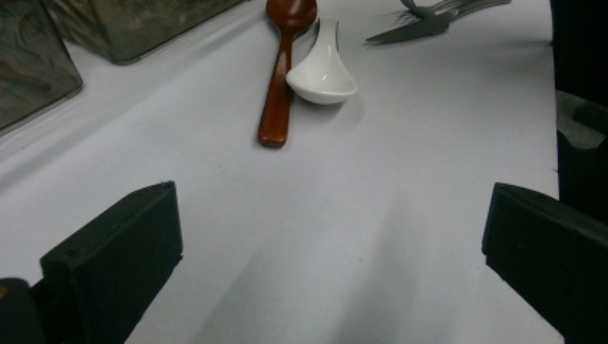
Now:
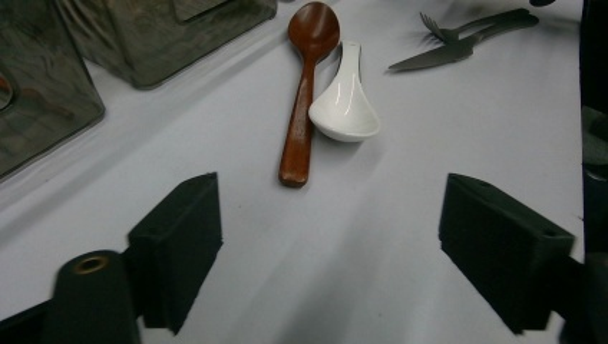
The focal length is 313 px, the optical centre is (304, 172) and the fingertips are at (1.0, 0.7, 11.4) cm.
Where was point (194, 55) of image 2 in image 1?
[172, 32]
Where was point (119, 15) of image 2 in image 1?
out of view
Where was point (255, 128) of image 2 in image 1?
[235, 96]
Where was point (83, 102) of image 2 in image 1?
[60, 75]
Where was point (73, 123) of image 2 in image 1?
[49, 95]
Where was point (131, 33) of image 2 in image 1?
[107, 11]
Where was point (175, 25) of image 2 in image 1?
[152, 1]
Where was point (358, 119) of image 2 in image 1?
[335, 83]
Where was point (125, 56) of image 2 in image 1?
[102, 32]
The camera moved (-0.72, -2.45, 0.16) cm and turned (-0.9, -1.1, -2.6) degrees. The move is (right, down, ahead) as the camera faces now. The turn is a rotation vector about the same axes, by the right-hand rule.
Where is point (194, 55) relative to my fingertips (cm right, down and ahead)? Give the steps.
Match in image 1: (172, 32)
Lens distortion: small
Without the rotation = (172, 32) rotated by (0.9, 1.1, 2.6) degrees = (185, 21)
Parallax in y = 21 − 55 = -34 px
Pixels from centre = 21 − 172 = -151 px
Depth = (focal length × move down − pixels from centre × move ahead) ÷ parallax = (313 × (-2.45) − (-151) × 0.16) ÷ (-34) = (-766.85 − (-24.16)) ÷ (-34) = -742.69 ÷ (-34) = 21.8 cm
Right of the camera ≈ -7.8 cm
Down from the camera ≈ -8.3 cm
Offset = (right, down, depth) − fingertips = (-7.8, -8.3, 21.8) − (1.0, 0.7, 11.4) = (-8.8, -9.0, 10.4) cm
Is that point where the fingertips would close? no
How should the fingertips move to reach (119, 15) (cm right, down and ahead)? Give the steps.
Match in image 1: out of view, so can't triangulate
Estimated depth ≈ 16.0 cm
Right of the camera ≈ -9.6 cm
Down from the camera ≈ -8.2 cm
Offset = (right, down, depth) − fingertips = (-9.6, -8.2, 16.0) − (1.0, 0.7, 11.4) = (-10.6, -8.9, 4.6) cm
Is that point where the fingertips would close? no
